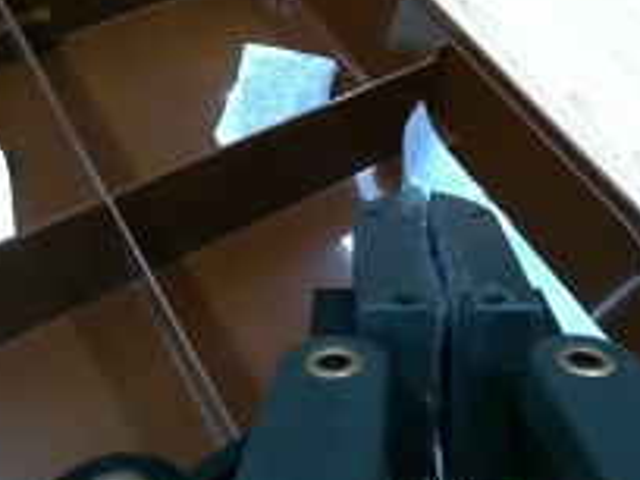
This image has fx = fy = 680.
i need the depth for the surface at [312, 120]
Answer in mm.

Roughly 224 millimeters from the viewpoint.

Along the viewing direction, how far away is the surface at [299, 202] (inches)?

The surface at [299, 202] sits about 10.2 inches away.

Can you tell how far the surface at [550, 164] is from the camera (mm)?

The camera is 215 millimeters from the surface at [550, 164].

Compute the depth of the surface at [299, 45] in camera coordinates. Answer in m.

The depth is 0.301 meters.

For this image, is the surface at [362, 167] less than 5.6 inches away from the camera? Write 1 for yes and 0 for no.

0

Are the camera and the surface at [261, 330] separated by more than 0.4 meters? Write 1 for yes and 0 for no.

0

